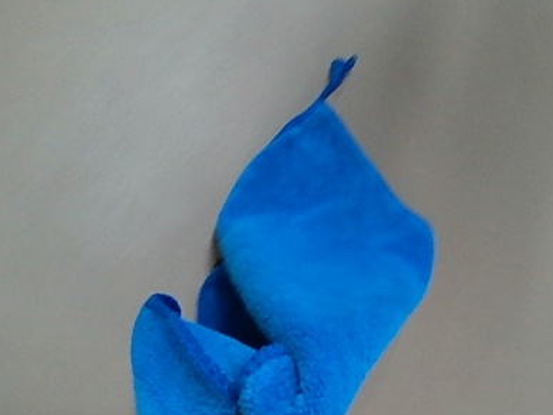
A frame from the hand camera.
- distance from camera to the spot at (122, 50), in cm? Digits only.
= 36.3
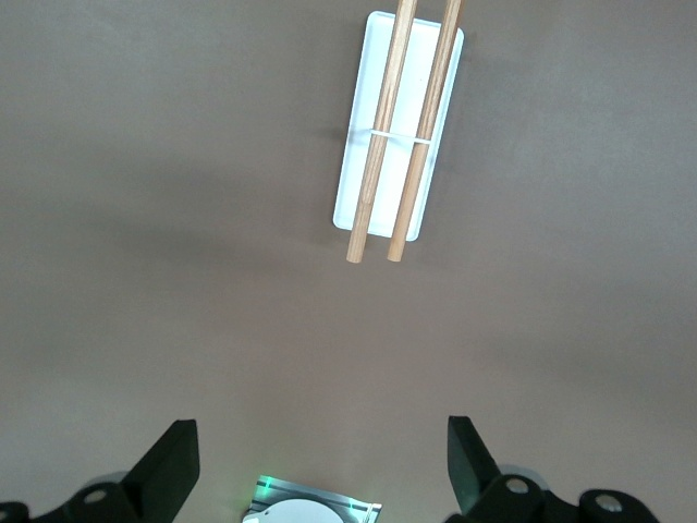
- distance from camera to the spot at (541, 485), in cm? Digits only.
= 62.6
